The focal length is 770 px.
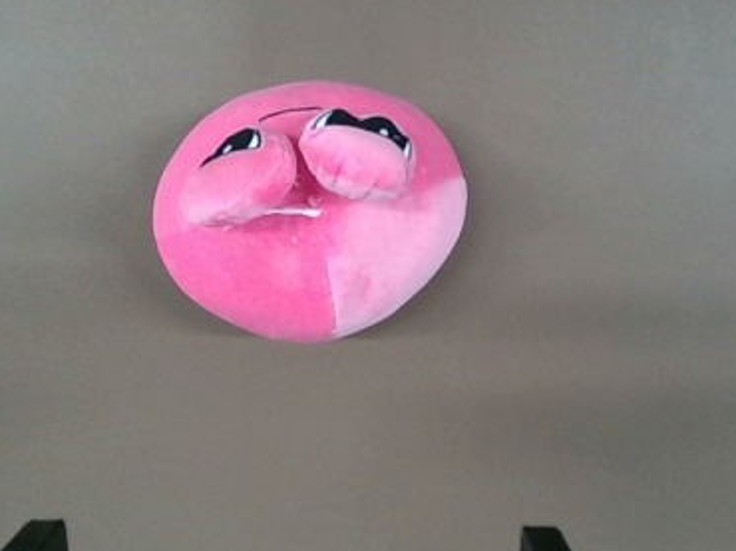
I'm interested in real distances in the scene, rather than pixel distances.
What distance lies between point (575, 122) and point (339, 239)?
0.748ft

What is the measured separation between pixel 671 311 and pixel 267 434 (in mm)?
307

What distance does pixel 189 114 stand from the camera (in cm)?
52.6

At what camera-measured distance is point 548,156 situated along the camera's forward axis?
540mm

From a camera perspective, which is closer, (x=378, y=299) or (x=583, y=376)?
(x=378, y=299)

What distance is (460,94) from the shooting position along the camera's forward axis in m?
0.53

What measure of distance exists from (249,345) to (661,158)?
32.0 cm

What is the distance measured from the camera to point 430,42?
52.4cm

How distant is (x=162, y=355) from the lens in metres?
0.55

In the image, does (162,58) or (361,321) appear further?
(162,58)

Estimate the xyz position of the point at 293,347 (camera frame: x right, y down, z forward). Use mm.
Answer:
(-54, 51, 556)

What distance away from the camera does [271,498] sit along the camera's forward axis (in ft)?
1.88

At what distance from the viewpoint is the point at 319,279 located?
0.41 meters

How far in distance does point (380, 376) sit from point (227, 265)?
190mm

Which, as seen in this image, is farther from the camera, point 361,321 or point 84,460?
point 84,460

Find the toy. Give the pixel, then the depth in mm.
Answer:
(311,211), 388 mm

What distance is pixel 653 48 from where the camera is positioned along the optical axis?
53.0 centimetres

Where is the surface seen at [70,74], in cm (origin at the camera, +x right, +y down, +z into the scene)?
(-20.3, -13.7, 51.8)
